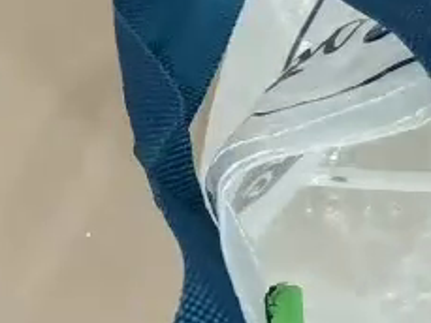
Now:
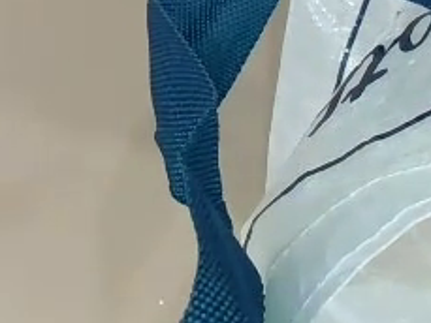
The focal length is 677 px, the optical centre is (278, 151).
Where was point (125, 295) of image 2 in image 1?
[51, 217]
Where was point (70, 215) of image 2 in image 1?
[19, 120]
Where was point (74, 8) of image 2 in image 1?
out of view
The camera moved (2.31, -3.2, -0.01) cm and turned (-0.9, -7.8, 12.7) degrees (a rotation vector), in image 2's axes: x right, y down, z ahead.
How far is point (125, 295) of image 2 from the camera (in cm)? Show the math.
Same point in image 1: (51, 217)
Lens distortion: too large to triangulate
Depth ≈ 38.9 cm
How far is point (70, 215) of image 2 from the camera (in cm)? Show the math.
Same point in image 1: (19, 120)
Lens distortion: too large to triangulate
Depth ≈ 36.0 cm
